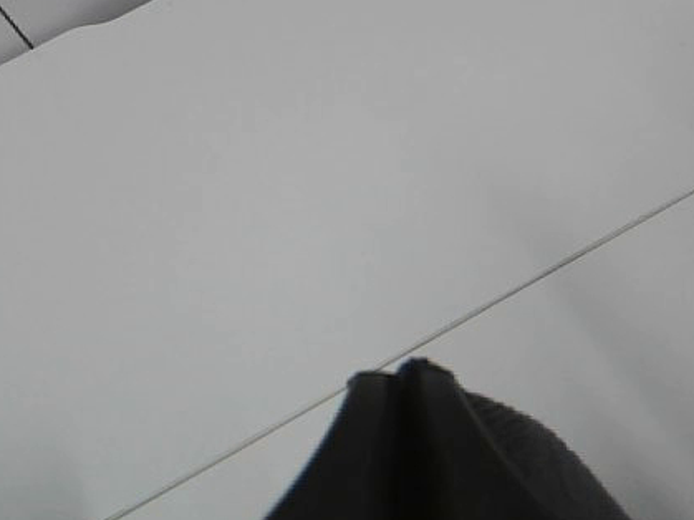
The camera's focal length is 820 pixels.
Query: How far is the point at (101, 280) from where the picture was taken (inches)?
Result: 28.1 inches
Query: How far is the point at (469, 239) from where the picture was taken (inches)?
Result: 24.1 inches
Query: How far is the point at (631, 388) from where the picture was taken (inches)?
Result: 20.0 inches
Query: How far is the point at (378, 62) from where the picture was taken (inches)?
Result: 29.9 inches
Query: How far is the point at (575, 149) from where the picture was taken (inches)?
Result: 24.6 inches
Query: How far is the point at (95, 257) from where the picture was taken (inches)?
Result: 28.8 inches
